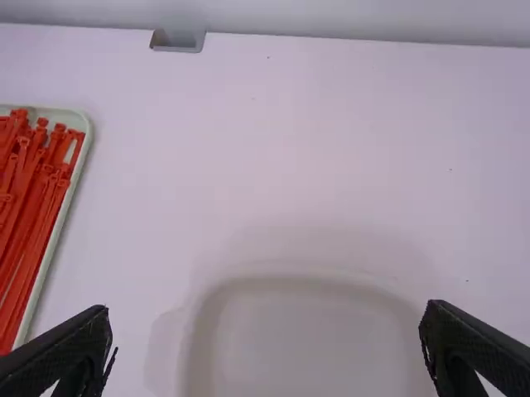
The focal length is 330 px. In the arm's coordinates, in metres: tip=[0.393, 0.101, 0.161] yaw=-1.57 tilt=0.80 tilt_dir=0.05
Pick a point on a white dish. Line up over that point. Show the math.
White dish: pixel (306, 332)
Spot straight below the gripper: (281, 319)
Error right in the image ≈ 0.020 m
Error up in the image ≈ -0.010 m
Image right, in the arm's axes = (cos(yaw), sin(yaw)) = (cos(-1.57), sin(-1.57)) = (0.001, -1.000)
Image up, in the arm's axes = (-sin(yaw), cos(yaw)) = (1.000, 0.001)
Move = error right × image right + error up × image up = 0.020 × (0.001, -1.000) + (-0.010) × (1.000, 0.001) = (-0.010, -0.020) m
Target = tip + move = (0.393, 0.101) + (-0.010, -0.020) = (0.383, 0.081) m
Distance to move = √((-0.010)² + (-0.020)²) = 0.022 m
Lined up already (within 0.02 m)? 0.022 ≥ 0.02, so no
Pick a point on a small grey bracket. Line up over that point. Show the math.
Small grey bracket: pixel (178, 40)
Spot straight below the gripper: (281, 319)
Error right in the image ≈ -0.120 m
Error up in the image ≈ 0.324 m
Image right, in the arm's axes = (cos(yaw), sin(yaw)) = (cos(-1.57), sin(-1.57)) = (0.001, -1.000)
Image up, in the arm's axes = (-sin(yaw), cos(yaw)) = (1.000, 0.001)
Move = error right × image right + error up × image up = -0.120 × (0.001, -1.000) + 0.324 × (1.000, 0.001) = (0.324, 0.120) m
Target = tip + move = (0.393, 0.101) + (0.324, 0.120) = (0.717, 0.221) m
Distance to move = √(0.324² + 0.120²) = 0.346 m
Lined up already (within 0.02 m)? 0.346 ≥ 0.02, so no
